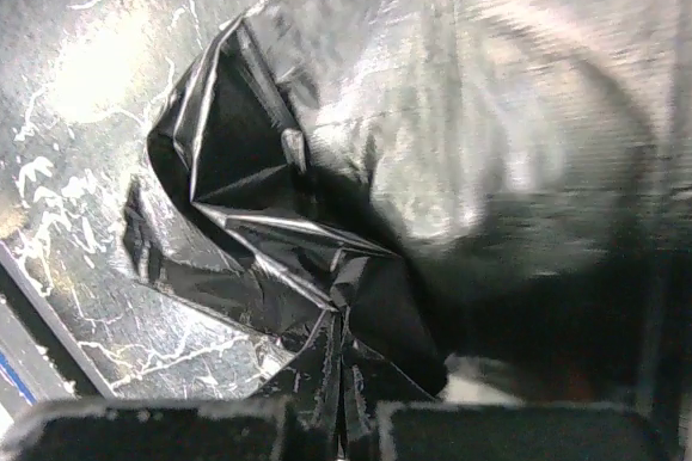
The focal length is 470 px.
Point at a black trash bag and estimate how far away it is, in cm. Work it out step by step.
Location: (390, 148)
Edge pixels: (188, 72), (601, 263)
Size in the image = √((601 − 188)² + (263 − 72)²) = 455 px
Physical size ≈ 11.3 cm
Depth = focal length × physical size / size in the image = 470 × 11.3 / 455 = 11.7 cm
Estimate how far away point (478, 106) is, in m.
0.105
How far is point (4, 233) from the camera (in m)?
0.240
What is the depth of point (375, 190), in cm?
12.7
